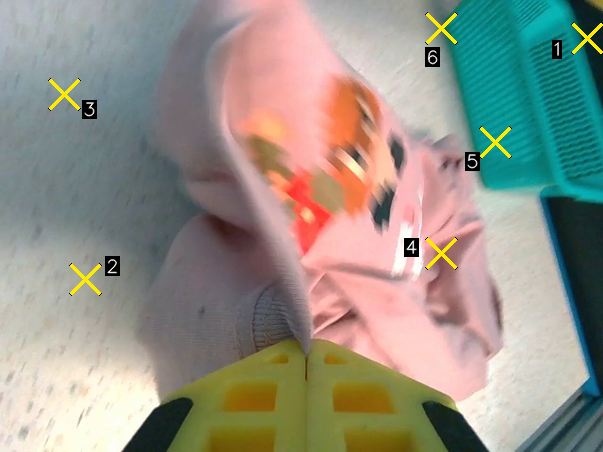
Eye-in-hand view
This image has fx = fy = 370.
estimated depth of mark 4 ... 379 millimetres
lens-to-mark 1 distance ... 606 millimetres
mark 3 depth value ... 230 millimetres
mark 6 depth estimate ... 560 millimetres
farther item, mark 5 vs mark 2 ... mark 5
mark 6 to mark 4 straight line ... 385 millimetres
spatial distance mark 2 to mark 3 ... 118 millimetres
